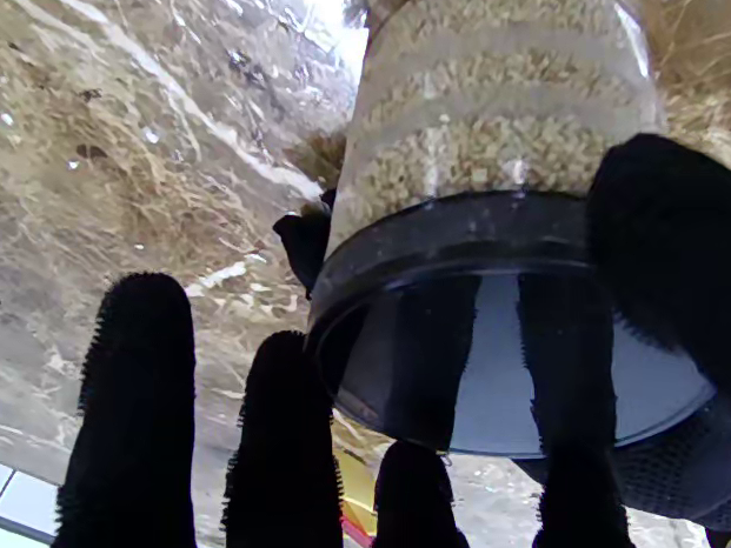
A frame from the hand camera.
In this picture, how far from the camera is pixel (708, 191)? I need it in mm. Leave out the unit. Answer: 72
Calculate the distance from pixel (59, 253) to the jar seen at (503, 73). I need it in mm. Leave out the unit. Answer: 215
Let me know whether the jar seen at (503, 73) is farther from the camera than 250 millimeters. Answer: no
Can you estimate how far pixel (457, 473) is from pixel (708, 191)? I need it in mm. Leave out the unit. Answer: 397
